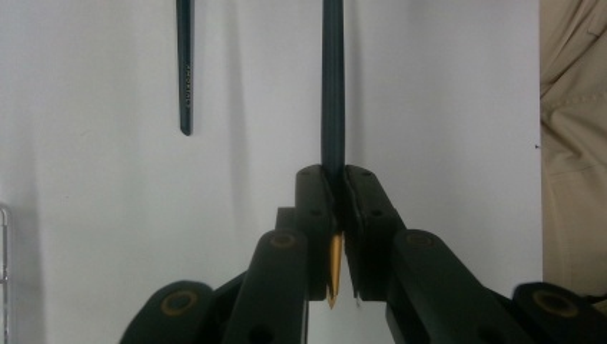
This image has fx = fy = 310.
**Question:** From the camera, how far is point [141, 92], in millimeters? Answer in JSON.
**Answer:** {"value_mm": 175}

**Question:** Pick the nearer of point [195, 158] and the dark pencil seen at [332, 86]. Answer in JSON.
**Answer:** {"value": "dark pencil seen at [332, 86]"}

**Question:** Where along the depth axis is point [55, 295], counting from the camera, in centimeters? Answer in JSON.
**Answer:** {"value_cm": 17}

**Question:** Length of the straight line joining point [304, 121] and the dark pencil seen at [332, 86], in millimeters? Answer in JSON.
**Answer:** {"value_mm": 85}

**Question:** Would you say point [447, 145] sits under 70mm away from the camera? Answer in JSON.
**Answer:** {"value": false}

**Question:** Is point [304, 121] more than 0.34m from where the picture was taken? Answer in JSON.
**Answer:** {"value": false}

